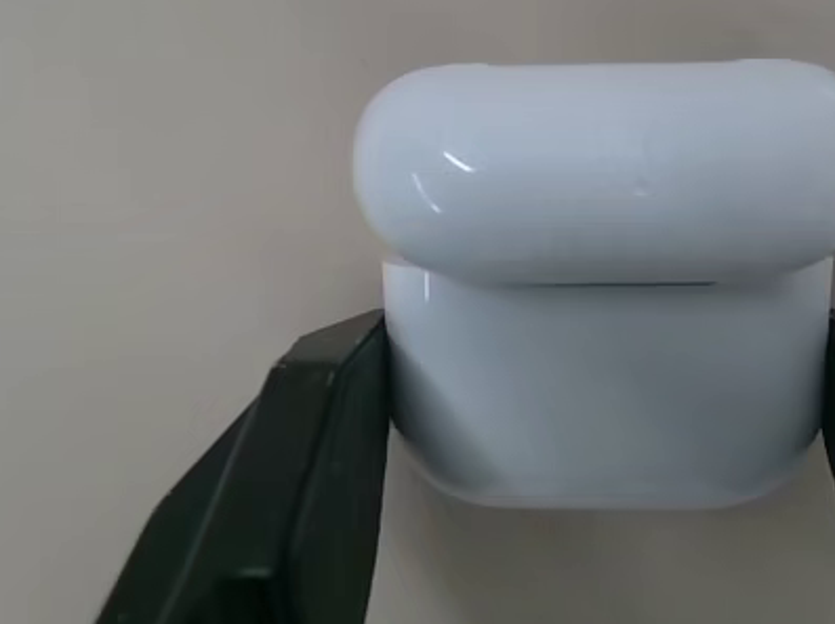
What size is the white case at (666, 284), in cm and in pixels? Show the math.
Real size ≈ 4.6 cm
Edges: (383, 290), (831, 281)
Size in pixels = √((831 − 383)² + (290 − 281)²) = 448 px
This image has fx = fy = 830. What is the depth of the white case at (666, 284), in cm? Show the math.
Distance = focal length × real size / size in pixels = 830 × 4.6 / 448 = 8.5 cm
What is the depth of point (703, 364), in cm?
8.4
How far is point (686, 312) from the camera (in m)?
0.083
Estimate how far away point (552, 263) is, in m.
0.076
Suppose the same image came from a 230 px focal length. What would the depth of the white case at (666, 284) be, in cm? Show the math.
Distance = focal length × real size / size in pixels = 230 × 4.6 / 448 = 2.4 cm
